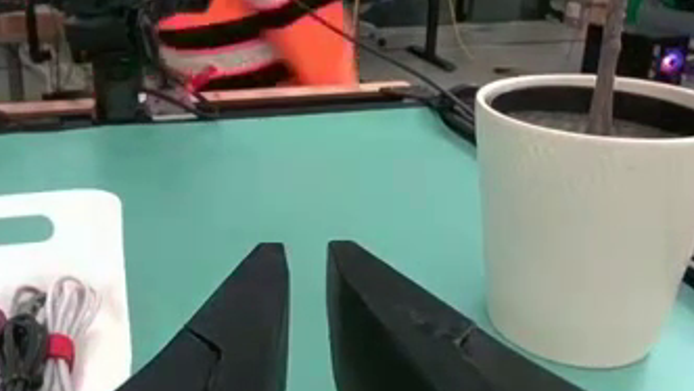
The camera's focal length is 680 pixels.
Q: So how far away from us is the spot at pixel x=619, y=385 in this picture?
A: 37.6 cm
Q: How far is the spot at pixel x=262, y=182 from where the picture was taken?
A: 59.1 cm
Q: how far away is the spot at pixel x=86, y=283 from the camera in this shot
A: 38.7 cm
Q: what depth is the spot at pixel x=463, y=113 at
A: 74.4 cm
Q: What distance is there between the spot at pixel x=166, y=193 and the spot at pixel x=463, y=113?
A: 34.1 cm
Q: Camera-to-spot at pixel x=166, y=193 range?
A: 56.0 cm
Q: Okay, how far behind the spot at pixel x=605, y=128 does the spot at pixel x=452, y=145 sit?
A: 31.5 cm
